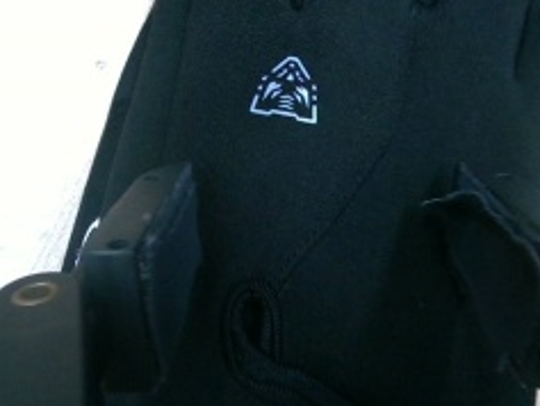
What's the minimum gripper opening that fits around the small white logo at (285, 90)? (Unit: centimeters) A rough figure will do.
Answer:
1
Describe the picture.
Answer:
A robot gripper's two dark jaws are open over black fabric that has a small pale logo and a loop of dark cord or strap.
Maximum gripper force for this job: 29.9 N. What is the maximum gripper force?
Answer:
The maximum gripper force is 29.9 N.
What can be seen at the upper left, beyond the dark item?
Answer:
A bright white surface
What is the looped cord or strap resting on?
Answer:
The looped cord or strap is on the black fabric.
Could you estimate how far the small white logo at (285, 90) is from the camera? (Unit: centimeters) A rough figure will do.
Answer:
10
